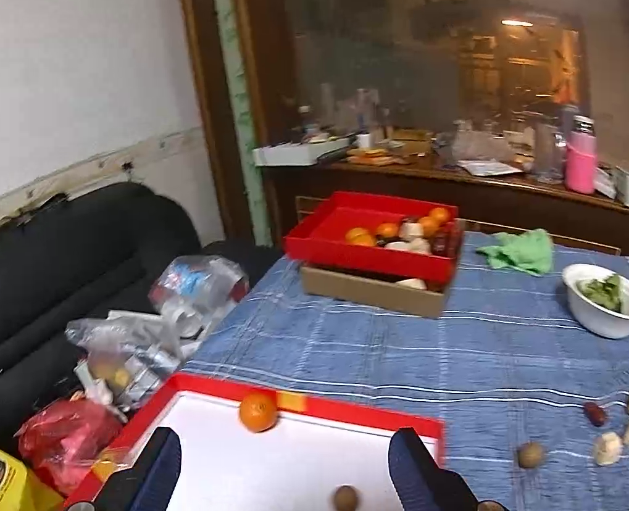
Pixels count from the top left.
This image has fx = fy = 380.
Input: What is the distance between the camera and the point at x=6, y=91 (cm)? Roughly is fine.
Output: 87
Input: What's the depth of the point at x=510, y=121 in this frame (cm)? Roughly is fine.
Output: 96
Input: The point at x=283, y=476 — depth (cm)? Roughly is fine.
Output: 26
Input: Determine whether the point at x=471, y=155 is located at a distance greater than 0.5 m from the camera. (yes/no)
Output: Yes.
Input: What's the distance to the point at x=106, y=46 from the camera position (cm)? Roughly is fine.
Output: 118
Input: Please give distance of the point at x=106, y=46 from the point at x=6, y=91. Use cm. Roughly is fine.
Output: 45
